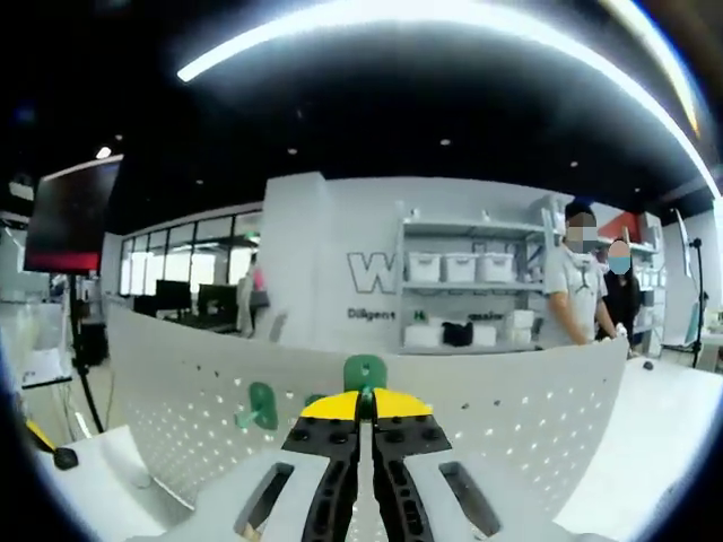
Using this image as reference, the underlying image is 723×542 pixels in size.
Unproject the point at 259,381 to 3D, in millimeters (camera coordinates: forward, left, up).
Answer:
(163, 84, -80)

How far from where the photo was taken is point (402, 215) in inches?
79.40

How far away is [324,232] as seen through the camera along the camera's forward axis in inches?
108.82

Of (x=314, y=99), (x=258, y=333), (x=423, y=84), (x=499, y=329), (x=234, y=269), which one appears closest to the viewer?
(x=423, y=84)

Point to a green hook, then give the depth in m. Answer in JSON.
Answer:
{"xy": [364, 372], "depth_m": 0.123}

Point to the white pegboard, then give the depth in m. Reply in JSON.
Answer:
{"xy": [508, 412], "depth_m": 0.136}

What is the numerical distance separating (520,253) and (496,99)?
1752 millimetres

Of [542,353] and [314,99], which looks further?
[314,99]

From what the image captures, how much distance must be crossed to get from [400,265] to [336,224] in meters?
1.151

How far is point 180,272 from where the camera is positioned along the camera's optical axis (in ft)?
12.005

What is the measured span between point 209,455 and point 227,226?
4176 millimetres

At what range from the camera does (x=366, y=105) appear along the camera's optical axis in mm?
1754

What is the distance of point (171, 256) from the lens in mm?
3722

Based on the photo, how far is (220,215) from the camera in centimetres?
352.2

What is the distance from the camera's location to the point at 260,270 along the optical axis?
8.441 feet

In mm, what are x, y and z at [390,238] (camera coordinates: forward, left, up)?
(2680, -272, 462)

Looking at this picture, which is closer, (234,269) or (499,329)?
(499,329)

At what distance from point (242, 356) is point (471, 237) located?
8.529ft

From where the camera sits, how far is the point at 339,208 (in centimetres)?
279.6
